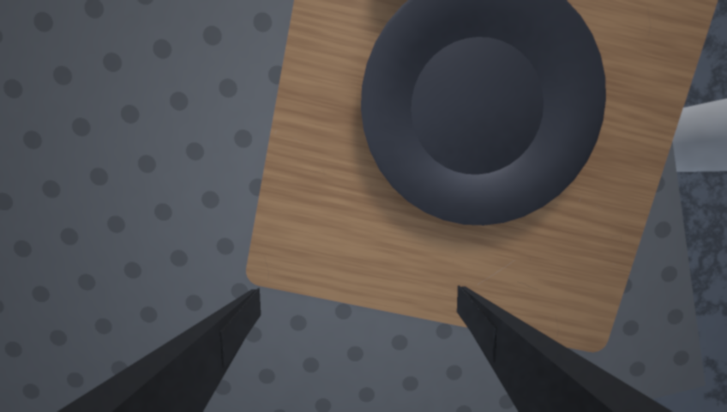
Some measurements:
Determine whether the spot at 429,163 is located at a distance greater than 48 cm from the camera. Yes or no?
no
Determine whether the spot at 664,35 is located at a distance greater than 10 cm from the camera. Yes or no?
yes
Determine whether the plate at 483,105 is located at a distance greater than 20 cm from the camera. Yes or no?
yes
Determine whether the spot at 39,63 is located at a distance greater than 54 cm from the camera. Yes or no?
no
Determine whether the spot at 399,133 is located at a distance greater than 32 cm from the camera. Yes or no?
no
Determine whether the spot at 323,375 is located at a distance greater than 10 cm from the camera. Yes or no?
yes
